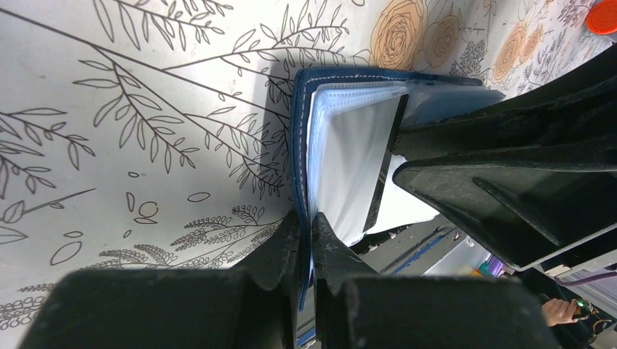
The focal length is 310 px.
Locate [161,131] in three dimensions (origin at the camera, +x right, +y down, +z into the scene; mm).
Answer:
(-42, -13, 88)

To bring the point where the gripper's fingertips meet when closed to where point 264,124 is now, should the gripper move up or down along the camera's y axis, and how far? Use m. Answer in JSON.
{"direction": "up", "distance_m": 0.038}

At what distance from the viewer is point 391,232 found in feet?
0.831

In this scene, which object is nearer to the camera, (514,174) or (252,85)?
(252,85)

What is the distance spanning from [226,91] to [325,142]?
46 mm

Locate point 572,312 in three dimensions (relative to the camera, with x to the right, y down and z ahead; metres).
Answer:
(0.800, 0.410, 0.945)

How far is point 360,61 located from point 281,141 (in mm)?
47

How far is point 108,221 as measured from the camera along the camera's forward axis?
9.1 centimetres

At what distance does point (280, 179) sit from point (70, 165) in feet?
0.237

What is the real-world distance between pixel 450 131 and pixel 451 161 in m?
0.027

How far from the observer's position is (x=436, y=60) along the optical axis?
0.167m

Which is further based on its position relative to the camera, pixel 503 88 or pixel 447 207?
pixel 503 88

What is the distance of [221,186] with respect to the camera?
112 mm

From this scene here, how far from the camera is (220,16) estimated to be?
0.083 metres

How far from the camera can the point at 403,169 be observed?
0.471 feet

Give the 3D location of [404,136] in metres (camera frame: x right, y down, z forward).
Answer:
(0.048, -0.021, 0.161)

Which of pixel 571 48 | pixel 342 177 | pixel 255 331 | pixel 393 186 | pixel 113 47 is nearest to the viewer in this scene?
pixel 255 331

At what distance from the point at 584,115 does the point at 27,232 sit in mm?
216

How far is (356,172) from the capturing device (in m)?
0.153

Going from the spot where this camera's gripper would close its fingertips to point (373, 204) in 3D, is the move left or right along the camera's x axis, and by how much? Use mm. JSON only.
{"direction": "right", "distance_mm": 39}

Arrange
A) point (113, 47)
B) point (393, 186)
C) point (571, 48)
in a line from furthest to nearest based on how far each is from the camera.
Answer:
point (571, 48) > point (393, 186) > point (113, 47)

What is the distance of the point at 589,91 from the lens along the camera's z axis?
13.9cm

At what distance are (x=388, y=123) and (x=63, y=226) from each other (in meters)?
0.129

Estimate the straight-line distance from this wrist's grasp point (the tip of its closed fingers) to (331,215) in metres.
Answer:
0.014

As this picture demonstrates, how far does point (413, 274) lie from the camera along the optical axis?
35.5 cm

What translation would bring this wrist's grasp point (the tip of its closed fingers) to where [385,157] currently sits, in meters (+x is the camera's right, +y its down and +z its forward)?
(0.042, -0.029, 0.014)

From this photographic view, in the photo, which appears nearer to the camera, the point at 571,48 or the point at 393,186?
the point at 393,186
